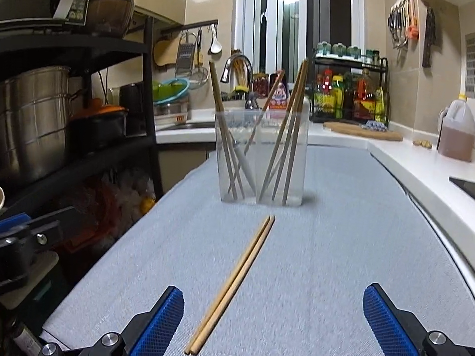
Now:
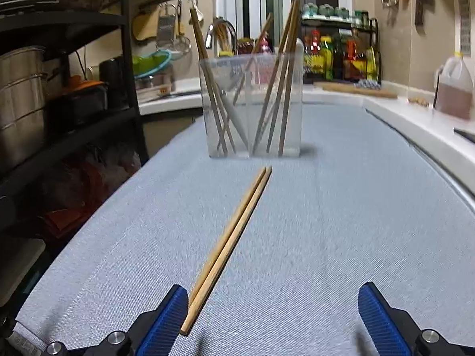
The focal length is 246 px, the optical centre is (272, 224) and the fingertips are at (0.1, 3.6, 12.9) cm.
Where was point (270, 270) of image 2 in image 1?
[265, 310]
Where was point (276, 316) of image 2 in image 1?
[266, 346]
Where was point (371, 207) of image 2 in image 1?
[357, 259]
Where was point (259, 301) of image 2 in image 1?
[253, 333]
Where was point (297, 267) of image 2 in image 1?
[286, 309]
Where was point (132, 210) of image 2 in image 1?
[151, 247]
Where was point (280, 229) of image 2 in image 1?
[277, 276]
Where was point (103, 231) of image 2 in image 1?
[125, 263]
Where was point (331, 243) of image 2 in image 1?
[317, 291]
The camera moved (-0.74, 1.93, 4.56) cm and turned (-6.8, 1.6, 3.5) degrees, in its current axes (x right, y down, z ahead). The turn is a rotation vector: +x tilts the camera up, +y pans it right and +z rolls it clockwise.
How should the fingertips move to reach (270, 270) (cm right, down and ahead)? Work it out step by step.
Match in image 1: (265, 310)
Lens distortion: small
Without the rotation = (265, 310) rotated by (6.8, -1.6, -3.5) degrees = (263, 279)
Disparity in y = 279 - 270 = 9 px, too small to triangulate
Depth ≈ 17.5 cm
Right of the camera = (x - centre x) × depth / focal length = (270 - 272) × 17.5 / 246 = -0.1 cm
Down from the camera = (y - centre y) × depth / focal length = (270 - 224) × 17.5 / 246 = 3.3 cm
From the fingertips = (right, down, depth) - fingertips = (-0.1, 3.3, 17.5) - (0.1, 3.6, 12.9) = (-0.2, -0.3, 4.6) cm
Between the fingers? no
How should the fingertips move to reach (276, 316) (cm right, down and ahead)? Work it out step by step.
Match in image 1: (266, 346)
Lens distortion: too large to triangulate
Depth ≈ 14.3 cm
Right of the camera ≈ 0.3 cm
Down from the camera ≈ 5.7 cm
From the fingertips = (right, down, depth) - fingertips = (0.3, 5.7, 14.3) - (0.1, 3.6, 12.9) = (0.2, 2.1, 1.4) cm
Between the fingers? no
